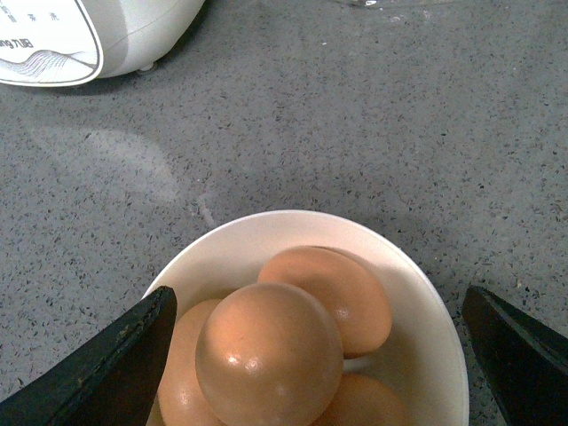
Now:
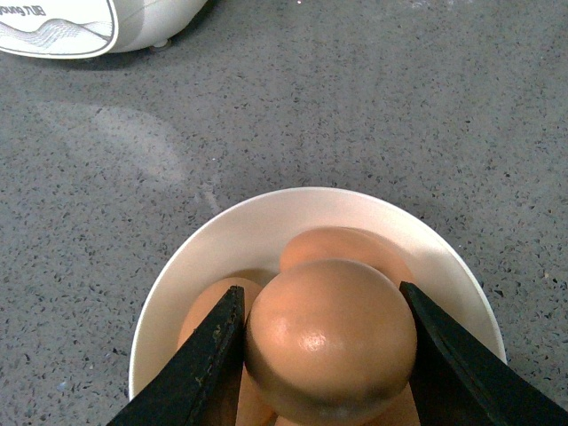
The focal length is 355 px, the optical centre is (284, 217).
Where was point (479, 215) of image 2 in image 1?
[454, 227]
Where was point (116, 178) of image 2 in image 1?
[105, 202]
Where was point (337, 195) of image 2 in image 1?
[311, 217]
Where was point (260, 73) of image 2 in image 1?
[243, 93]
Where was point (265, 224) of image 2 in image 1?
[243, 246]
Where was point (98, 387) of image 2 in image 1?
hidden
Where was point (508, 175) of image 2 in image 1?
[482, 186]
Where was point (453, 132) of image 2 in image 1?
[430, 145]
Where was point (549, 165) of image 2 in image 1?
[522, 175]
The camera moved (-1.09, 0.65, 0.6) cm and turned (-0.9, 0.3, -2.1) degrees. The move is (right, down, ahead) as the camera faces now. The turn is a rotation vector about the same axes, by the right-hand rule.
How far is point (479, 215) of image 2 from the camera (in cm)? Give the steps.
Same point in image 1: (454, 227)
Lens distortion: small
Corrected for the turn = (454, 227) rotated by (0.9, -0.3, 2.1) degrees = (451, 228)
Disparity in x = 451 - 479 = -28 px
Pixels from centre = 451 - 284 = 167 px
Depth = (focal length * move right - pixels from centre * move ahead) / disparity = (355 * (-1.09) - 167 * 0.6) / (-28) = (-386.95 - 100.2) / (-28) = -487.15 / (-28) = 17.4 cm
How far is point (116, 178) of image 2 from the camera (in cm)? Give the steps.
Same point in image 1: (105, 202)
Lens distortion: small
Corrected for the turn = (105, 202) rotated by (0.9, -0.3, 2.1) degrees = (103, 190)
Disparity in x = 103 - 116 = -13 px
Pixels from centre = 103 - 284 = -181 px
Depth = (focal length * move right - pixels from centre * move ahead) / disparity = (355 * (-1.09) - (-181) * 0.6) / (-13) = (-386.95 - (-108.6)) / (-13) = -278.35 / (-13) = 21.4 cm
